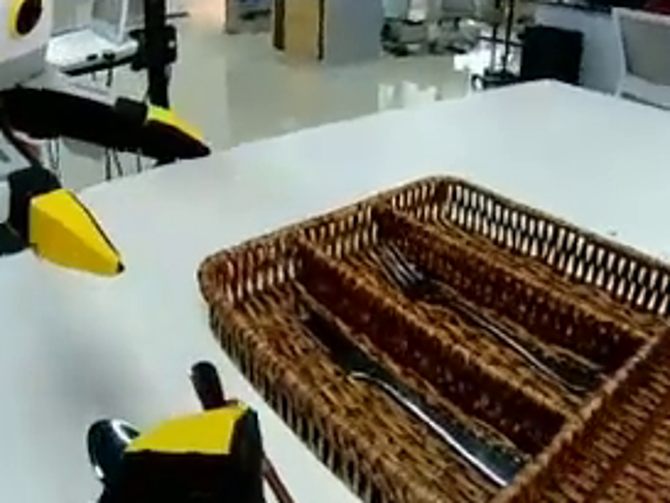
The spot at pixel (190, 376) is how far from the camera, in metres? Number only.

0.339

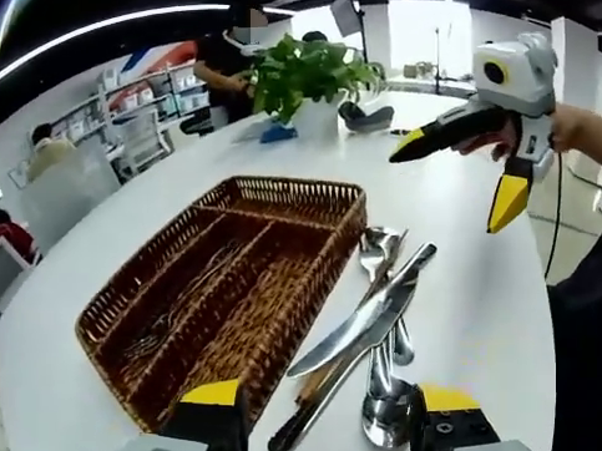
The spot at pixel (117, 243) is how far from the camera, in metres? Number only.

0.464

